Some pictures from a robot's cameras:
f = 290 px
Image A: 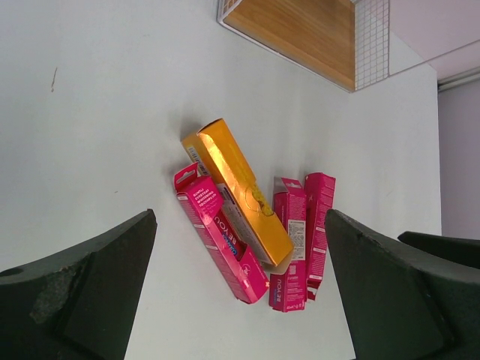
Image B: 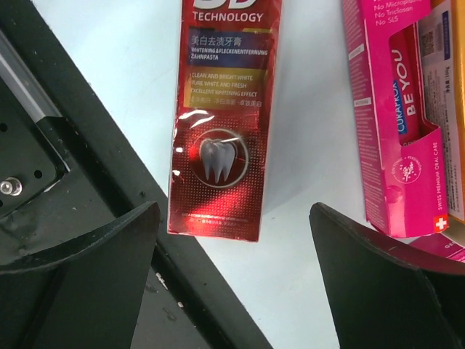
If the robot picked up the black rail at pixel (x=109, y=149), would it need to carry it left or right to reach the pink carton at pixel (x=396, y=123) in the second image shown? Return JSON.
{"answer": "right"}
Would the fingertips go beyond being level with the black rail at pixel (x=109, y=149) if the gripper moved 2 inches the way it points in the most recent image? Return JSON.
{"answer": false}
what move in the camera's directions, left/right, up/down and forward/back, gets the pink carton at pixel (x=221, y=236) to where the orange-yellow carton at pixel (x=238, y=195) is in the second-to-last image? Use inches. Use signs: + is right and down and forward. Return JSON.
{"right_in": 0.8, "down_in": -1.8, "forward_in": 0.1}
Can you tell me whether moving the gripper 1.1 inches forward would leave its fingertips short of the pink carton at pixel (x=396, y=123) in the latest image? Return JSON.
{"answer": true}
